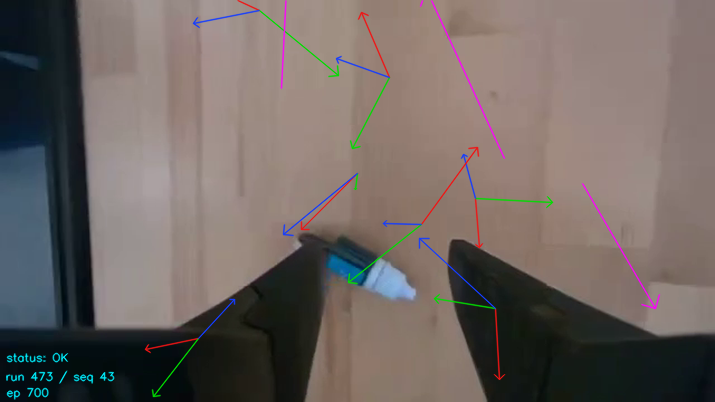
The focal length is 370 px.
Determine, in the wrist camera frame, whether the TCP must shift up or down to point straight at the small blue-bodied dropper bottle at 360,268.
Down

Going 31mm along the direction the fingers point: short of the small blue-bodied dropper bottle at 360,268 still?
Yes

